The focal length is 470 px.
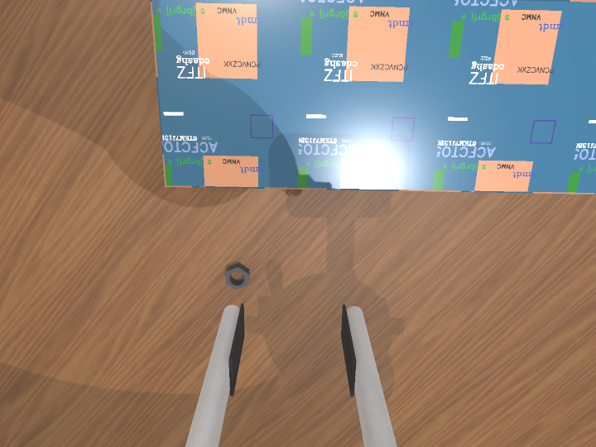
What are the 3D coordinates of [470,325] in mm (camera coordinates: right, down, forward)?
(107, 64, 290)

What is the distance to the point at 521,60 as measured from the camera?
17.4cm

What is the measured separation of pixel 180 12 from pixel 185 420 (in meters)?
0.26

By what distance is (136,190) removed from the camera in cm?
26.0

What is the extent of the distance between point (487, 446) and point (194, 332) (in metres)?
0.22

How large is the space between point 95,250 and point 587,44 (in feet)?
0.85

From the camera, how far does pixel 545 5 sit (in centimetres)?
16.8

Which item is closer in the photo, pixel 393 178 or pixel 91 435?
pixel 393 178

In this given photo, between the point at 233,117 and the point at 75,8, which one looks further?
the point at 75,8

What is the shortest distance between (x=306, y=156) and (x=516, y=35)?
0.291 ft

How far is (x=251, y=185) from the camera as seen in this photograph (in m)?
0.19

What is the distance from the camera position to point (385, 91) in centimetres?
17.7

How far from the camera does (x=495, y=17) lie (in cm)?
16.9

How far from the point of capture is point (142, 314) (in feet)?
0.94

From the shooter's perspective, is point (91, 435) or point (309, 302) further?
point (91, 435)

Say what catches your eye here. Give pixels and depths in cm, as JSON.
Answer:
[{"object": "box", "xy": [377, 94], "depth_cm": 17.8}, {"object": "nut", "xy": [236, 282], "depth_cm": 27.5}]

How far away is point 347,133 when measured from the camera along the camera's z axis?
18.3cm

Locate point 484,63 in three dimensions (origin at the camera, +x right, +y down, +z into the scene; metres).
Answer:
(0.070, -0.060, 0.174)
